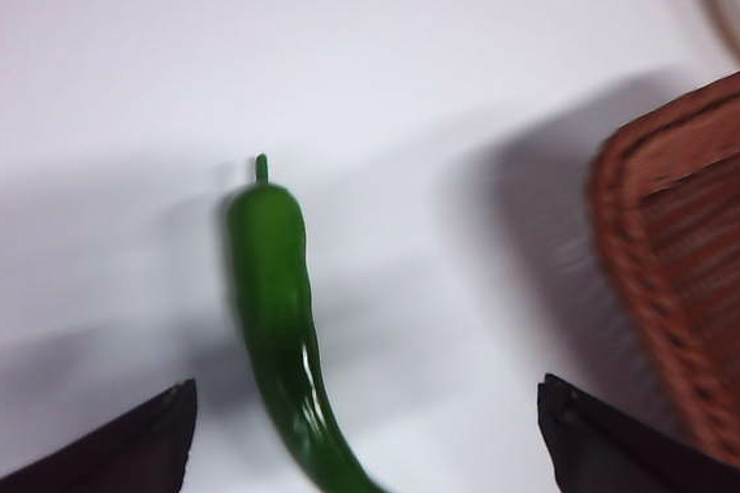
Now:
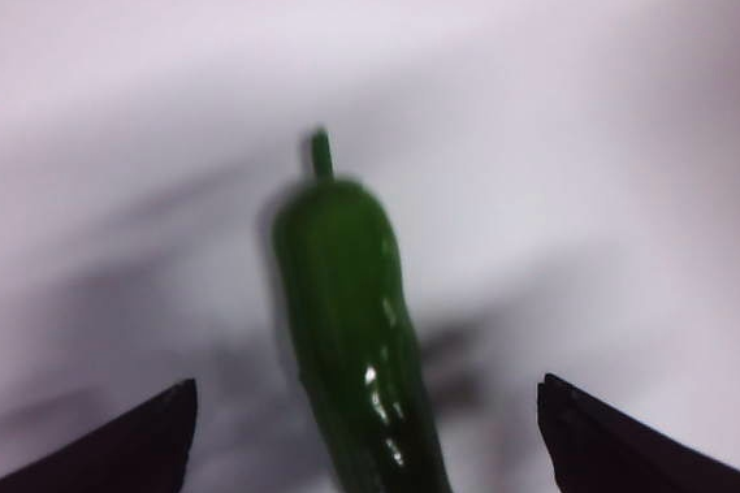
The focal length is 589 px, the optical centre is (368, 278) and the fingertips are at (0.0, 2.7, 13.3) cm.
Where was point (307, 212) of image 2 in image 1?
[254, 203]
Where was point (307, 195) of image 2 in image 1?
[251, 189]
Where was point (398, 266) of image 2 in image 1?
[304, 239]
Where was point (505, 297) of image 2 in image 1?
[371, 282]
